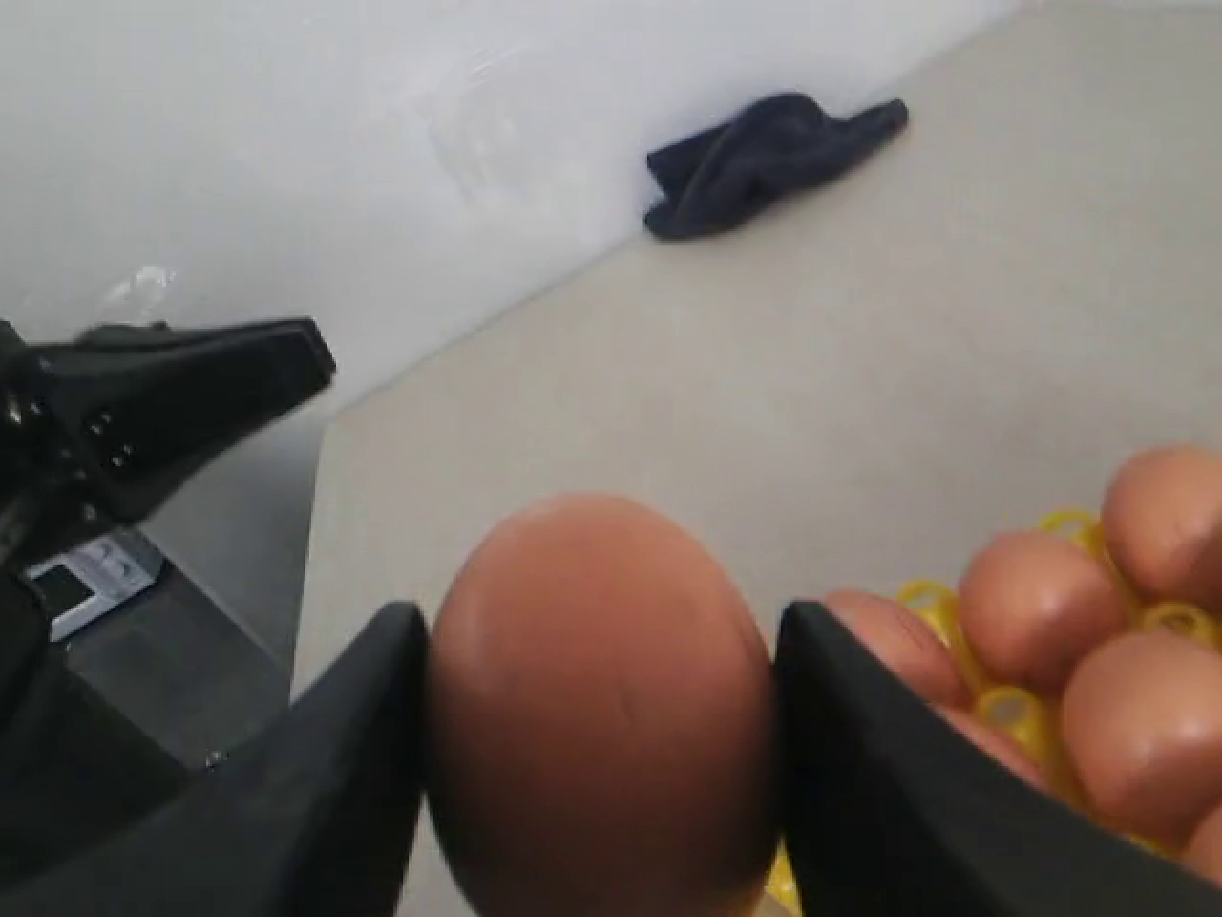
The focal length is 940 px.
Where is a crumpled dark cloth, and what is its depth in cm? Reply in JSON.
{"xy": [764, 159], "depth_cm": 66.9}
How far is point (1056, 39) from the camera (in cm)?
70.3
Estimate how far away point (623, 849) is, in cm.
9.0
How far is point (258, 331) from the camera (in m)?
0.281
